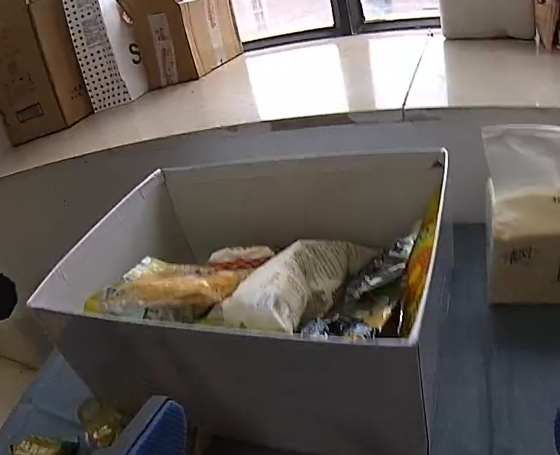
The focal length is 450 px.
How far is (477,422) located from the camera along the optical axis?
0.252 metres

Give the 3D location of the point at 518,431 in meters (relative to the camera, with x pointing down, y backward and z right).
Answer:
(0.131, -0.235, 0.150)

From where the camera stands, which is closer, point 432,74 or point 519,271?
point 519,271

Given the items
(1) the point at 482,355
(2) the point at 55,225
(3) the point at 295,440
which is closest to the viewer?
(3) the point at 295,440

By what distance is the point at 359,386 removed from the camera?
20.7 centimetres

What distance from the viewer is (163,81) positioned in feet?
2.797

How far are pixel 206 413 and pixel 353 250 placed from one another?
186 mm

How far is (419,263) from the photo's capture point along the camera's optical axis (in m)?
0.312

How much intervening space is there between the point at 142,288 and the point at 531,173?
0.313 metres

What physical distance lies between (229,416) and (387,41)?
0.694 metres

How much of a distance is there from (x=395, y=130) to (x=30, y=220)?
64.7 centimetres

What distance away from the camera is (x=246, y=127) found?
48.3 cm

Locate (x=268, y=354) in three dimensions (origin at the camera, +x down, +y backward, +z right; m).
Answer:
(0.063, -0.216, -0.007)

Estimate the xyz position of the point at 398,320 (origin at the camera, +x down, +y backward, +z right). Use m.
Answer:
(0.065, -0.299, 0.082)

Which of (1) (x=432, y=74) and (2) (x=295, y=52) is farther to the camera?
(2) (x=295, y=52)

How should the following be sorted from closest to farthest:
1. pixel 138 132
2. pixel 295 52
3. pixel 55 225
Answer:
pixel 138 132
pixel 55 225
pixel 295 52

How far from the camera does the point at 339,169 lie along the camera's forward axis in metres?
0.374

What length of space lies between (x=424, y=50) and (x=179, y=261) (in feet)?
1.575

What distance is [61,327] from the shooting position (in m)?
0.292

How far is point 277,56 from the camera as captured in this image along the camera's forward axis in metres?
0.829

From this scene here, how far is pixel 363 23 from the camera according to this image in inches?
35.35

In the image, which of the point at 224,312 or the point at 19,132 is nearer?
the point at 224,312

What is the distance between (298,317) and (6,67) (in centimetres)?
89.3
